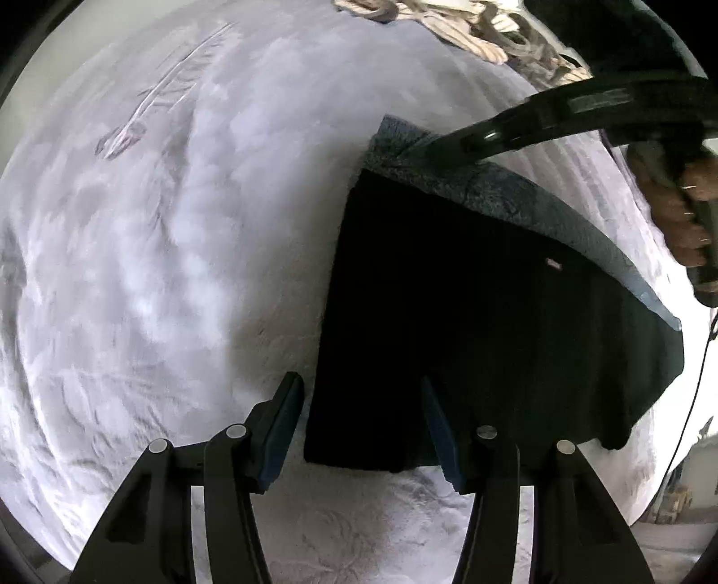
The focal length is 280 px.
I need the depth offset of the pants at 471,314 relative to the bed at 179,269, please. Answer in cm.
2.7

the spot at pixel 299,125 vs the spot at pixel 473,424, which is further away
spot at pixel 299,125

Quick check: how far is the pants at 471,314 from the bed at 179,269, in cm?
14.3

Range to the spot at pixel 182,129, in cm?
12.0

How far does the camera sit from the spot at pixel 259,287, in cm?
11.2

